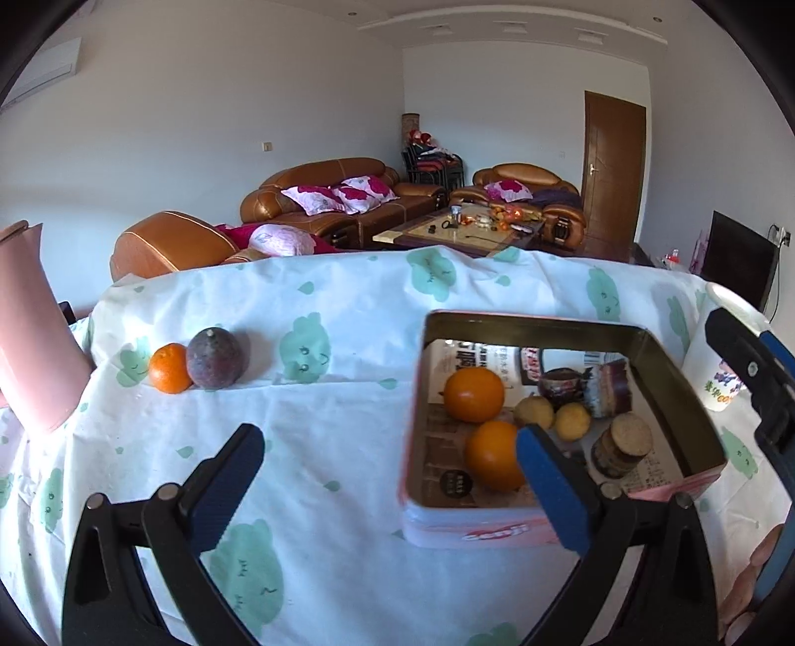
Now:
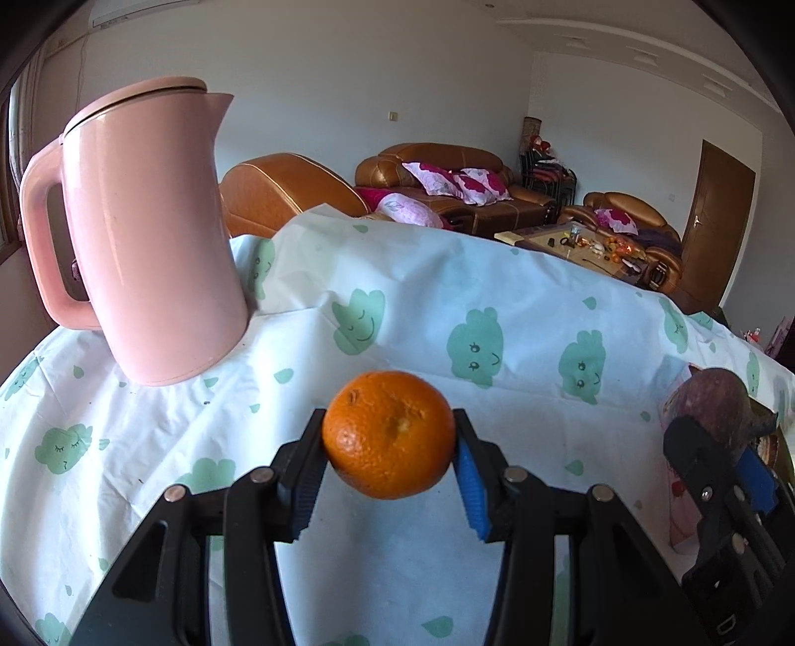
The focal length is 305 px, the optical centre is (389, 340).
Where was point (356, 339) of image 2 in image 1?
[136, 373]
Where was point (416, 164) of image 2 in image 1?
[294, 189]
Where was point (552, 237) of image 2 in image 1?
[433, 224]
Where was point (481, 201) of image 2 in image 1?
[363, 208]
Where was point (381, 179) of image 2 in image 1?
[263, 212]
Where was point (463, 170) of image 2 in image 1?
[344, 182]
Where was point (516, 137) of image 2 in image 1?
[396, 137]
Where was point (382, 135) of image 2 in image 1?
[259, 168]
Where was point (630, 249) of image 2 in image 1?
[518, 213]
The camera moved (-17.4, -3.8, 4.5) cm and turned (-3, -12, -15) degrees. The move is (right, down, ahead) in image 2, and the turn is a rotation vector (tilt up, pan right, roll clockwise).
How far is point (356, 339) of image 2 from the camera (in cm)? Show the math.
Match in image 1: (136, 373)
Lens distortion: too large to triangulate
Depth by eye ≈ 22.8 cm
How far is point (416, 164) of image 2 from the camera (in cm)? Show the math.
Match in image 1: (294, 189)
Lens distortion: too large to triangulate
Depth by eye ≈ 214.8 cm
